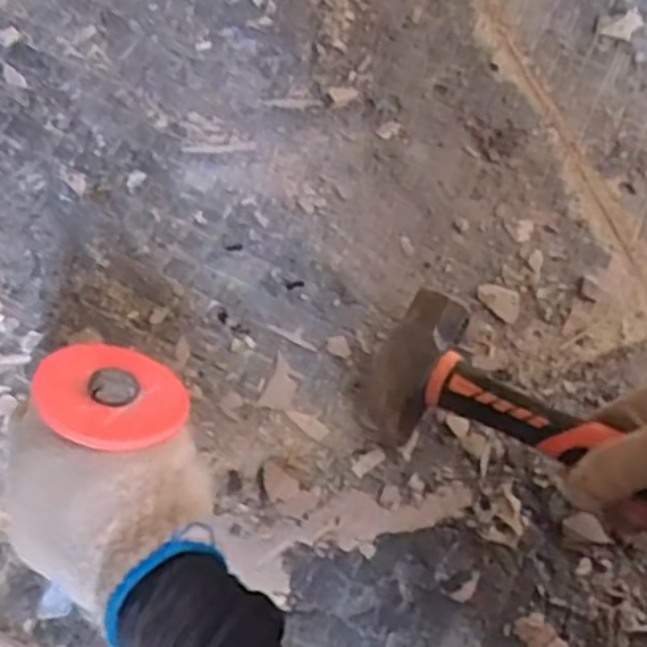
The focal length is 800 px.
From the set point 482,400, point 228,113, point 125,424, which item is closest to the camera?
point 125,424

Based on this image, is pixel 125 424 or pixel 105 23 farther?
pixel 105 23

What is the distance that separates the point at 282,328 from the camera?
58.2 cm

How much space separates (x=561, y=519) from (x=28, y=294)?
40.3cm

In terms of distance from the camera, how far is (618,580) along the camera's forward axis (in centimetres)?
52.8

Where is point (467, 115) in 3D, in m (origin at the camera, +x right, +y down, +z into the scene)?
(0.121, -0.175, 0.663)

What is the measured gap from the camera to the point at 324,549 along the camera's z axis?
524 millimetres

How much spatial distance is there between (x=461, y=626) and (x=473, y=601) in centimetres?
1.7

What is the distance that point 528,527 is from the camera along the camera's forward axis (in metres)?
0.54

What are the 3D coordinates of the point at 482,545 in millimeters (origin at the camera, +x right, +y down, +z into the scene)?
(102, 142, 531)

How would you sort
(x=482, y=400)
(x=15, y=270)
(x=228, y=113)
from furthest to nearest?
(x=228, y=113) → (x=15, y=270) → (x=482, y=400)

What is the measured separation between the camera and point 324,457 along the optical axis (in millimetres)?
546

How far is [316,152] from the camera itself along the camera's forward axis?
2.119 ft

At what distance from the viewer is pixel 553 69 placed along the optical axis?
27.54 inches

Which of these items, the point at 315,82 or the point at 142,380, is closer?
the point at 142,380

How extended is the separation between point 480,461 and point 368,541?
9.4 centimetres

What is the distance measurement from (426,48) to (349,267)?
0.23 m

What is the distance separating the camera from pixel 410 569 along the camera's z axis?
52.2 cm

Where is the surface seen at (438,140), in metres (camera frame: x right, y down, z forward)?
(0.095, -0.151, 0.653)

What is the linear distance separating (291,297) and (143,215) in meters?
0.13

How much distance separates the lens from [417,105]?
0.67 meters

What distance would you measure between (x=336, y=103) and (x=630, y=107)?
0.830 feet

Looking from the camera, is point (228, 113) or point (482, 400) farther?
point (228, 113)
